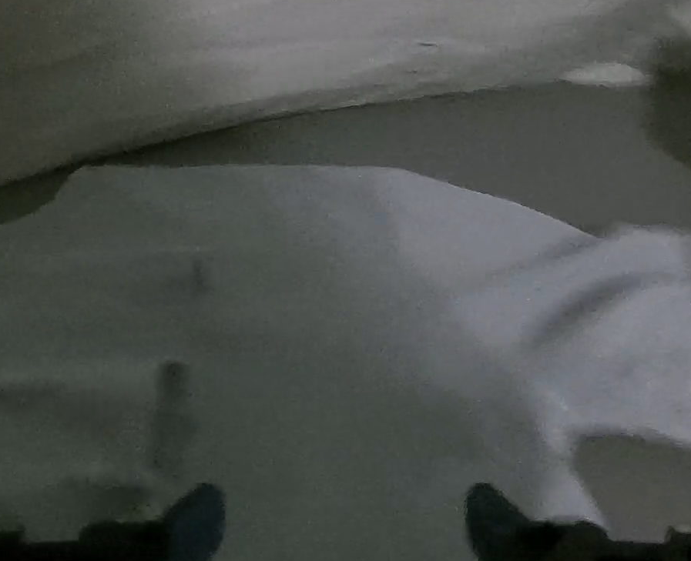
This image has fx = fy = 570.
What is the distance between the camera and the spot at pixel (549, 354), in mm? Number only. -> 239
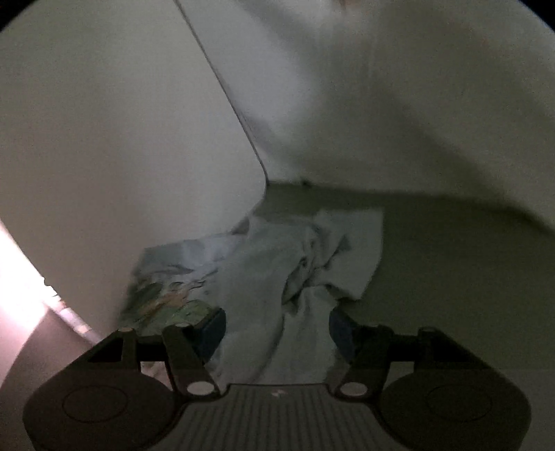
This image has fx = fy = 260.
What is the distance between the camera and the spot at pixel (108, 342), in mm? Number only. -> 81
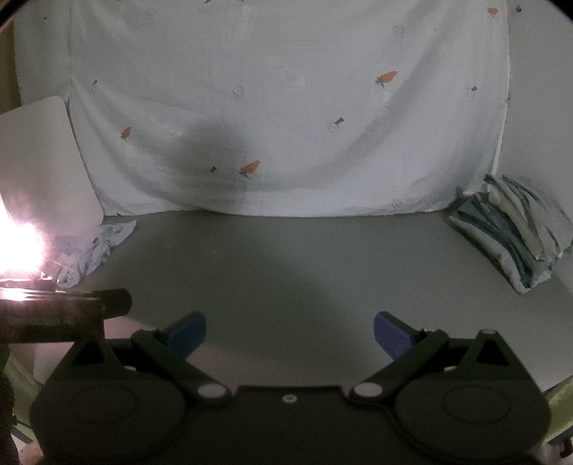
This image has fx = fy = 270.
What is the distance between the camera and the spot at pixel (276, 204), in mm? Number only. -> 894
